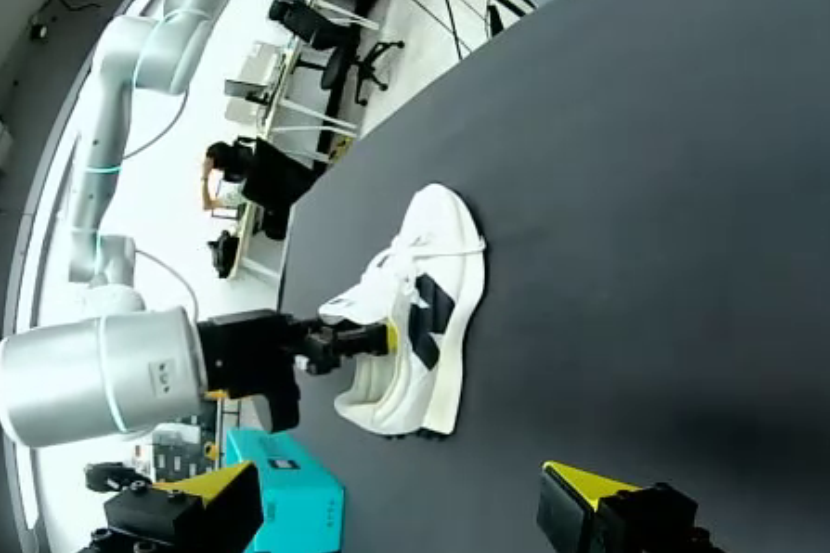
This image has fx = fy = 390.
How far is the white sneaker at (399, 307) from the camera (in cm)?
43.1
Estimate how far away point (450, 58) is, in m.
1.964
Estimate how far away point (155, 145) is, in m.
2.777
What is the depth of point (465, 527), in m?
0.376
